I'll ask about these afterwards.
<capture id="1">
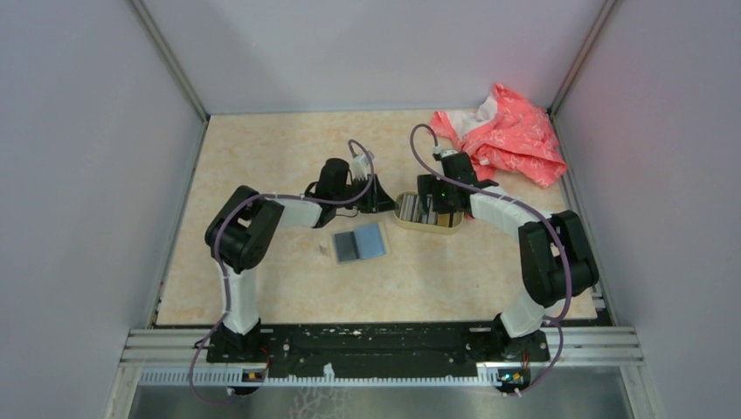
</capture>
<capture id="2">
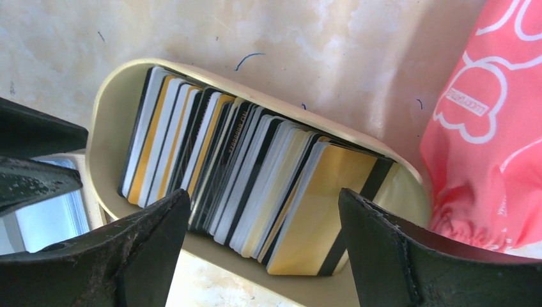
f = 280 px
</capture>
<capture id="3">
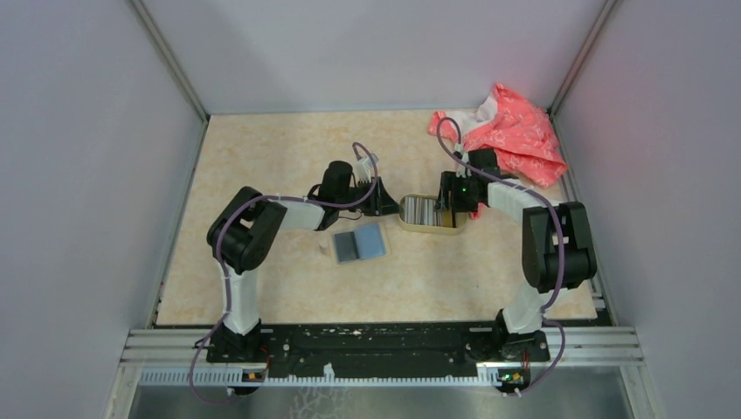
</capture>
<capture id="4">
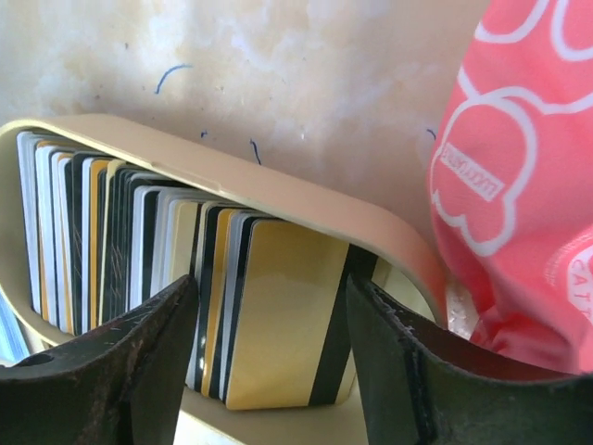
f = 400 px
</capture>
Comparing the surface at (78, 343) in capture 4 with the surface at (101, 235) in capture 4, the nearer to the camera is the surface at (78, 343) in capture 4.
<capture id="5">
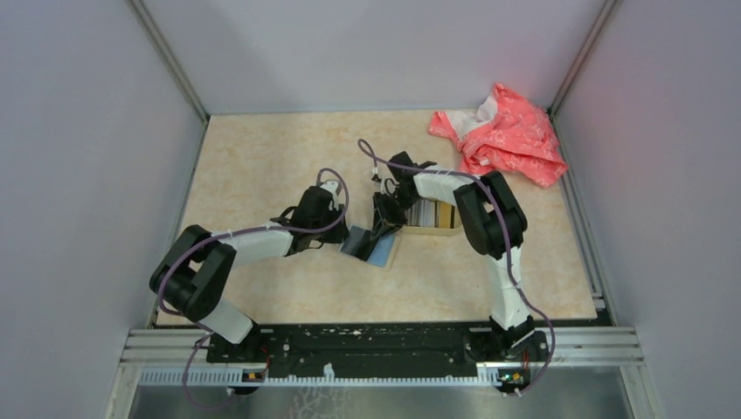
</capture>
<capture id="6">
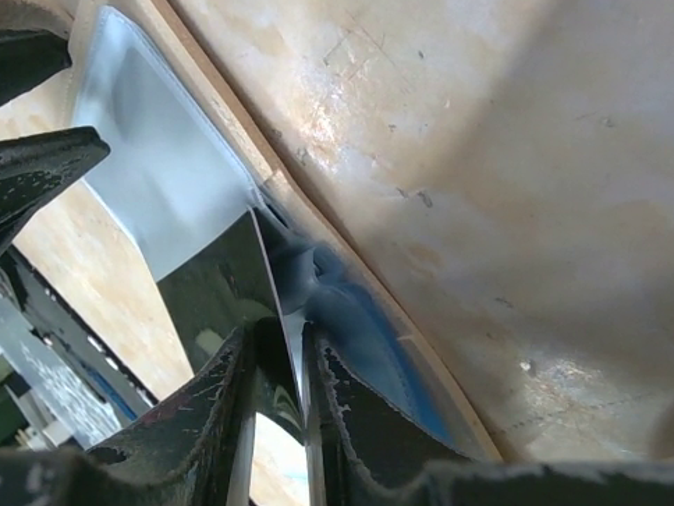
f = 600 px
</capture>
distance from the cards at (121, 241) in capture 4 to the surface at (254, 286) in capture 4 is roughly 0.053 m
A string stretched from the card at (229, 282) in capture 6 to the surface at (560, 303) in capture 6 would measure 0.081 m.
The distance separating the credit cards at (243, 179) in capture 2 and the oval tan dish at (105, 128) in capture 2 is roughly 0.089 m.
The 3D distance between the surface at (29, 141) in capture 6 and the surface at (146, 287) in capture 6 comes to 0.110 m.
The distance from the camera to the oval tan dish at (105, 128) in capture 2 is 0.164 m.
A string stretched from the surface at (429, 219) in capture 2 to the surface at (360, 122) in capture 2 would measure 0.068 m.
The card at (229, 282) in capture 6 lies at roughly 0.149 m from the camera.
